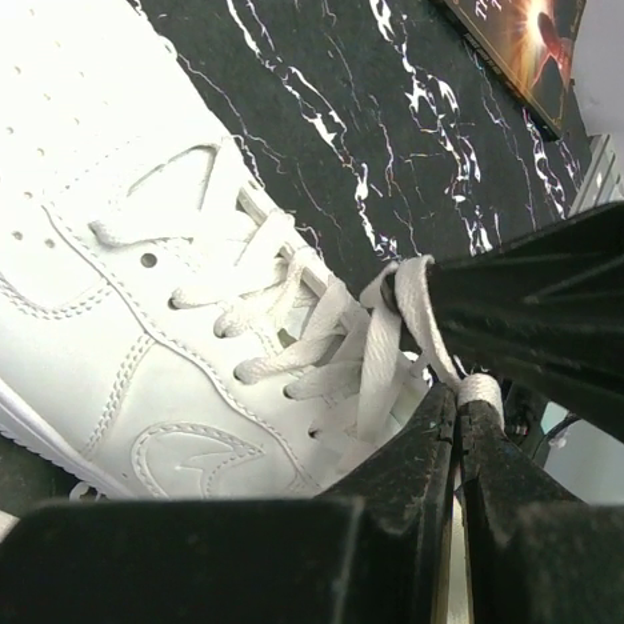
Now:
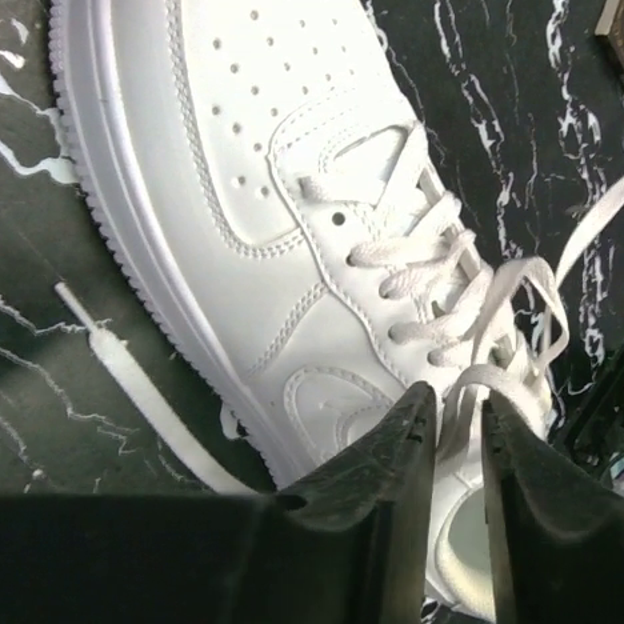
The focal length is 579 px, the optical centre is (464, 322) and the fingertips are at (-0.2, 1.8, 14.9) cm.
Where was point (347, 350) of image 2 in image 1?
[192, 401]
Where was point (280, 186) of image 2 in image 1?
[67, 235]
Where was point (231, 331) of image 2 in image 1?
[54, 407]
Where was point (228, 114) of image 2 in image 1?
out of view
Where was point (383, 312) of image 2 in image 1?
[223, 353]
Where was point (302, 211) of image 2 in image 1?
[101, 259]
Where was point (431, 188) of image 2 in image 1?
[254, 208]
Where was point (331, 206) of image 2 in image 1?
[136, 247]
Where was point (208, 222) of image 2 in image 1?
out of view
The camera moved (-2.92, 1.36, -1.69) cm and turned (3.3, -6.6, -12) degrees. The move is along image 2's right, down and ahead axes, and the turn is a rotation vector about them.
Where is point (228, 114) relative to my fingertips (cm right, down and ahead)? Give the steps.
Match in image 1: out of view, so can't triangulate
Depth by eye: about 16.0 cm
Right of the camera = (x - centre x) * depth / focal length = (228 - 464) * 16.0 / 579 = -6.5 cm
Down from the camera = (y - centre y) * depth / focal length = (114 - 322) * 16.0 / 579 = -5.7 cm
Offset = (right, down, depth) - fingertips = (-6.5, -5.7, 16.0) - (-0.2, 1.8, 14.9) = (-6.3, -7.5, 1.1) cm
Would the fingertips close on that exact spot? no
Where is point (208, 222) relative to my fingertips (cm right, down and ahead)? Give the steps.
Match in image 1: out of view, so can't triangulate
Depth by eye: about 17.1 cm
Right of the camera = (x - centre x) * depth / focal length = (208 - 464) * 17.1 / 579 = -7.6 cm
Down from the camera = (y - centre y) * depth / focal length = (222 - 322) * 17.1 / 579 = -3.0 cm
Offset = (right, down, depth) - fingertips = (-7.6, -3.0, 17.1) - (-0.2, 1.8, 14.9) = (-7.4, -4.8, 2.2) cm
Would the fingertips close on that exact spot? no
